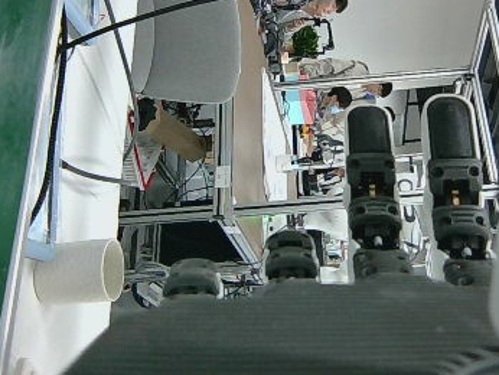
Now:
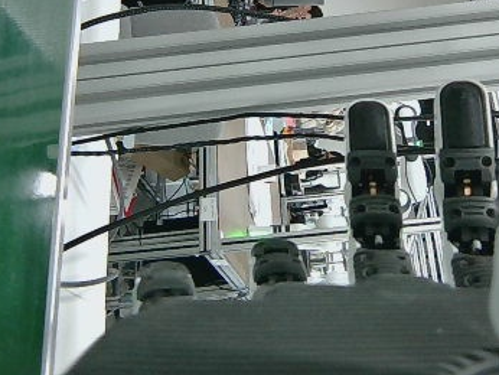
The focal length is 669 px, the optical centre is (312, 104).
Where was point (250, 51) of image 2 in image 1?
out of view
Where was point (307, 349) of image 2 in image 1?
on the gripper
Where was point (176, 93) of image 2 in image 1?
out of view
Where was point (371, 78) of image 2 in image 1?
out of view
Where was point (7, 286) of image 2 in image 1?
out of view
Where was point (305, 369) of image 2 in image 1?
on the gripper
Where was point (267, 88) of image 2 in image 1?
out of view
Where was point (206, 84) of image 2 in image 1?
out of view
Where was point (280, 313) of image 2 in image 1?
on the gripper
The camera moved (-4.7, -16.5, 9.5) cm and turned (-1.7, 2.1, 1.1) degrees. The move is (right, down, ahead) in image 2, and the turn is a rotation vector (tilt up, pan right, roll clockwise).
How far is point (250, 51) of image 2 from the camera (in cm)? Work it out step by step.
Same point in image 1: out of view, so can't triangulate
Estimated depth ≈ 46.4 cm
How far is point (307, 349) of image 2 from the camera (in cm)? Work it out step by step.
Same point in image 1: it moves with the camera, so can't triangulate
Estimated depth ≈ 9.8 cm
